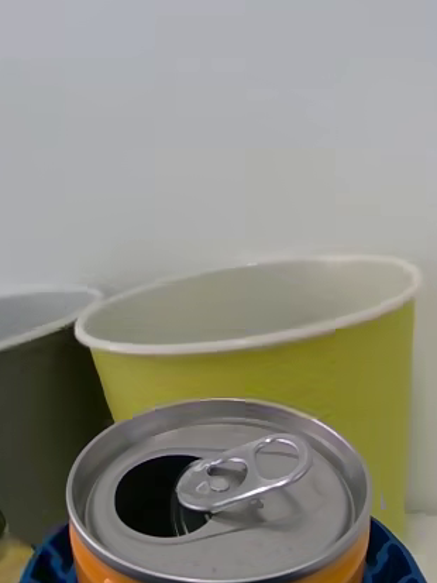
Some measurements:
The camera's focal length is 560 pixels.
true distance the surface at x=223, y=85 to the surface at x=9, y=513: 0.312 metres
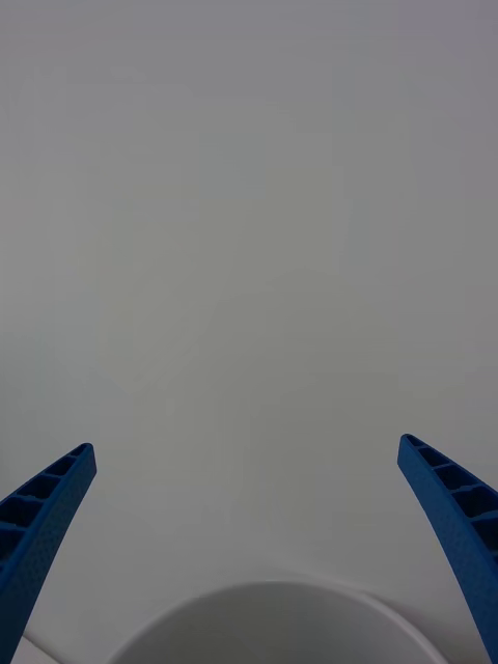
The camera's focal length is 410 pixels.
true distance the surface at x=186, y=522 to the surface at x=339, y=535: 0.129 metres
